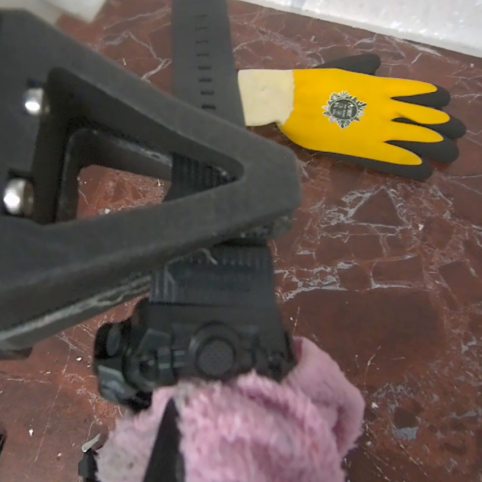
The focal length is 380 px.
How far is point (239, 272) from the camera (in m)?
0.089
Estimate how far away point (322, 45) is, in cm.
47.7
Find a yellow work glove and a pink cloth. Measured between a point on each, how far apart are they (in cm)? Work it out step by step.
Yellow work glove: pixel (372, 119), depth: about 38.7 cm
Pink cloth: pixel (267, 441), depth: about 7.1 cm
Gap in the image plane: about 20.8 cm
Depth gap = 38.7 - 7.1 = 31.6 cm
Total distance = sqrt(gap in the image plane^2 + depth gap^2) = sqrt(20.8^2 + 31.6^2) = 37.8 cm
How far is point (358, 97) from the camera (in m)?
0.400
